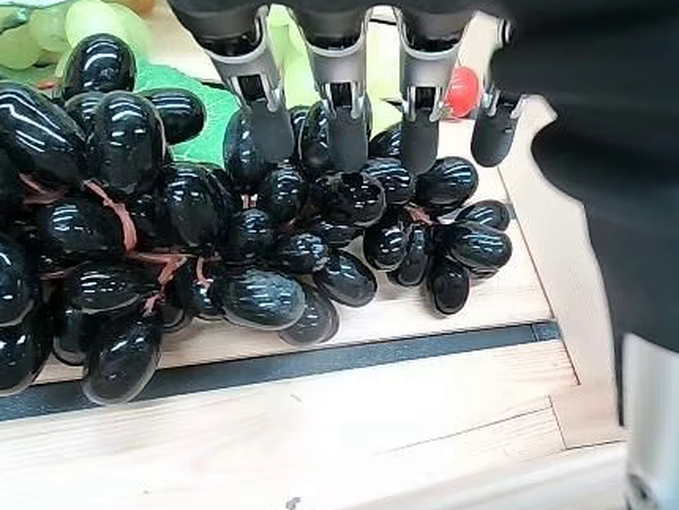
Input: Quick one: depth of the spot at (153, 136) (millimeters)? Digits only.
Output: 155
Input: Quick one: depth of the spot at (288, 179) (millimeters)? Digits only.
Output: 186
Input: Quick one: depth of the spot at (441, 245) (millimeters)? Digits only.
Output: 220
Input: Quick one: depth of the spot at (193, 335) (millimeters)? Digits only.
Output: 205
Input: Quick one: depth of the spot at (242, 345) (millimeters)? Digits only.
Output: 208
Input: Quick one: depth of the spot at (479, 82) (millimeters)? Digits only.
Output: 315
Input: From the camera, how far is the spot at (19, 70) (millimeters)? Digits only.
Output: 226
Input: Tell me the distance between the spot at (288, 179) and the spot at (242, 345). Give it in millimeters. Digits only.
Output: 71
